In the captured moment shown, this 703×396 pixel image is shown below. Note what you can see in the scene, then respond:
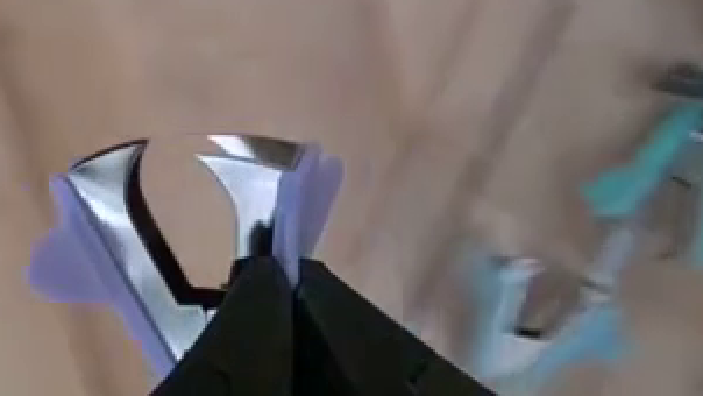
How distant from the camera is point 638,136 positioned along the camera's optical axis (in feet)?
0.972

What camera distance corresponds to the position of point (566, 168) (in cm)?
29.4

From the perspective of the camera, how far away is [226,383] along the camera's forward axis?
6.9 cm

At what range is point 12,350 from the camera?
0.269 meters

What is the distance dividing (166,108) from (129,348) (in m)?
0.092

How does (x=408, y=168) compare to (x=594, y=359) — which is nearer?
(x=408, y=168)

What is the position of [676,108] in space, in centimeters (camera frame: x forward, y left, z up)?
(29.6, -11.6, 3.3)

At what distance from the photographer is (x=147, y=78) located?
0.258 m

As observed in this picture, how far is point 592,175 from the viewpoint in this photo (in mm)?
297

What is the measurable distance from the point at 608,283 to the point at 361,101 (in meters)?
0.119

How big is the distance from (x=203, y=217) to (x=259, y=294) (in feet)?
0.609

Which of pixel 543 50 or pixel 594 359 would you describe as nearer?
pixel 543 50

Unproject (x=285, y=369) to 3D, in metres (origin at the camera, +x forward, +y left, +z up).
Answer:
(0.074, 0.007, -0.017)

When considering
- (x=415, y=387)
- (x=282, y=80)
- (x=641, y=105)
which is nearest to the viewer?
(x=415, y=387)

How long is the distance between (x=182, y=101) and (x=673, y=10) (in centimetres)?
17.8

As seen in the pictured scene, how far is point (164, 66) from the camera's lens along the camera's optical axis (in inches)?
10.17

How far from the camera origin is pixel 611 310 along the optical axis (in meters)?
0.310

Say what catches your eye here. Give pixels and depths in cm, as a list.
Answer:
- purple staple remover (124,234): 12.4 cm
